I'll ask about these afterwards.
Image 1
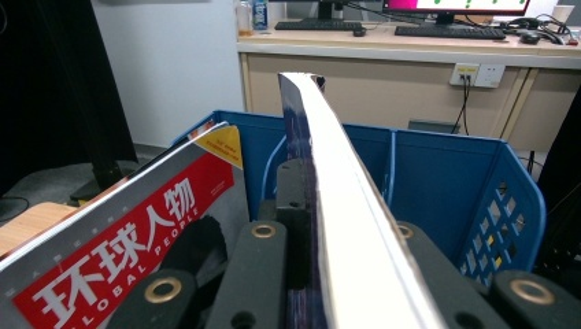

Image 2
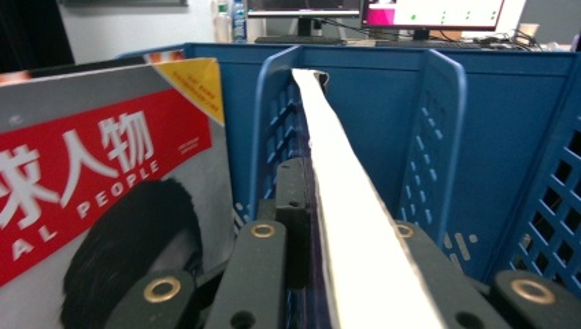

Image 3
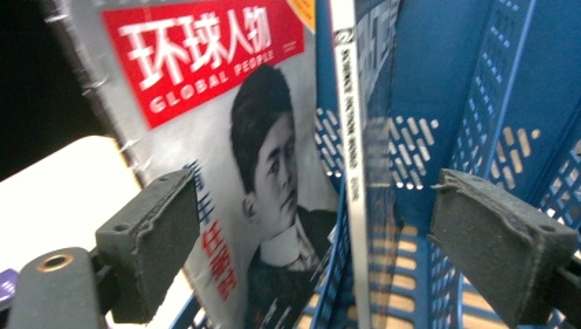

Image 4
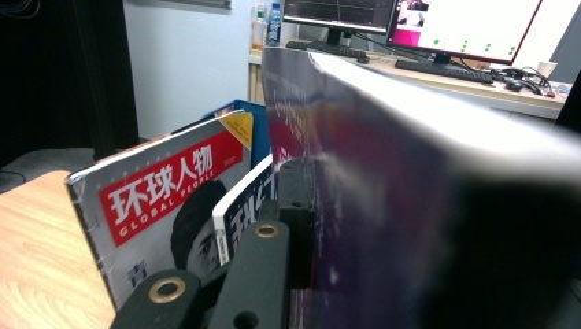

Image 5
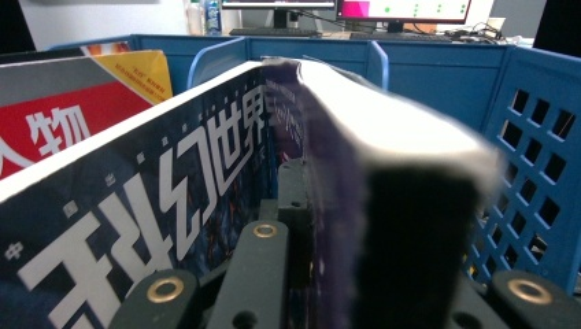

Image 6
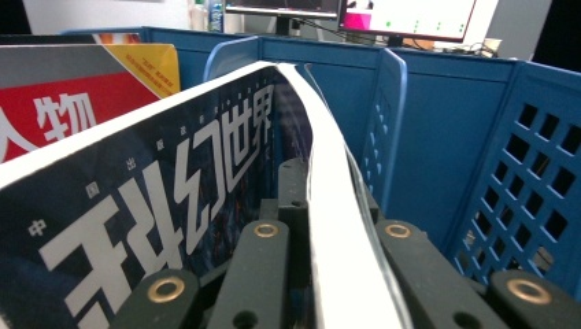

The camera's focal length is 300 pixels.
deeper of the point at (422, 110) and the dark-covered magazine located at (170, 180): The point at (422, 110)
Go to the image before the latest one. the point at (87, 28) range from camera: 4 feet
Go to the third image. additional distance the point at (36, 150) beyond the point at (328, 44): 4 feet
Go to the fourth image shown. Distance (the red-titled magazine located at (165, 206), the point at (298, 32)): 7 feet
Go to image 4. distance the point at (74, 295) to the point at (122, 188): 1 foot
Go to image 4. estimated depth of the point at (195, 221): 1 foot
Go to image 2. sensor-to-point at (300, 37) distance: 5 feet
